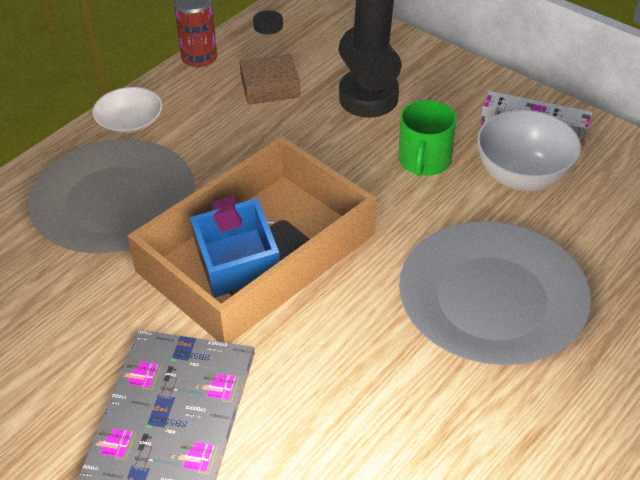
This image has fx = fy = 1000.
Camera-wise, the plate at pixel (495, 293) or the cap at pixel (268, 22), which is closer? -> plate
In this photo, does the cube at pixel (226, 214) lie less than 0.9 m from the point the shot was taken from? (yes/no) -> no
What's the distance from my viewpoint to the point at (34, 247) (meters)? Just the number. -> 1.50
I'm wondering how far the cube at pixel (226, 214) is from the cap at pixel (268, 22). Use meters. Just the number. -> 0.59
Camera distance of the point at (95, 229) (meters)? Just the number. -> 1.52
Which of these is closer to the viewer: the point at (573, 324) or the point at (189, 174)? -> point at (573, 324)
